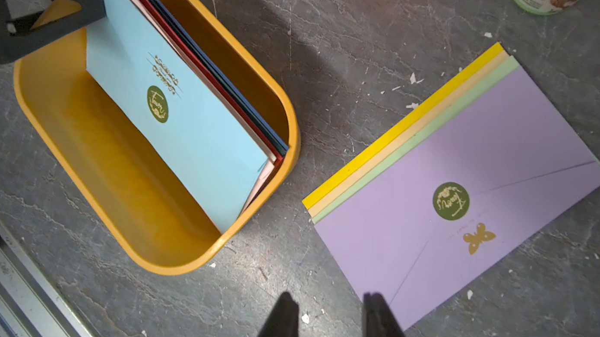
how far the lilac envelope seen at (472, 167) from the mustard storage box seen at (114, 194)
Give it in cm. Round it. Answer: Just about 30cm.
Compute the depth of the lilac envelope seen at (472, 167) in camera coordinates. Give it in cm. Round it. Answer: Its depth is about 25cm.
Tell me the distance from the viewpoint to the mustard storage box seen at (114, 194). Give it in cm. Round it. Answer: Somewhere near 24cm.
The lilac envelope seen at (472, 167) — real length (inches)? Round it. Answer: It measures roughly 9in.
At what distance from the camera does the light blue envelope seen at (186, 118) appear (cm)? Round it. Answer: Depth: 23cm.
